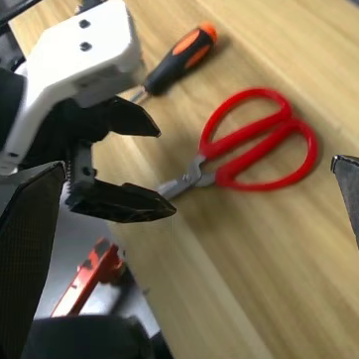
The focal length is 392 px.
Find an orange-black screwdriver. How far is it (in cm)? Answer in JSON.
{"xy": [174, 61], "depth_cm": 35.5}
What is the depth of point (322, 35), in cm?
34.7
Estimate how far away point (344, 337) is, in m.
0.233
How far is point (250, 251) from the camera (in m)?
0.273
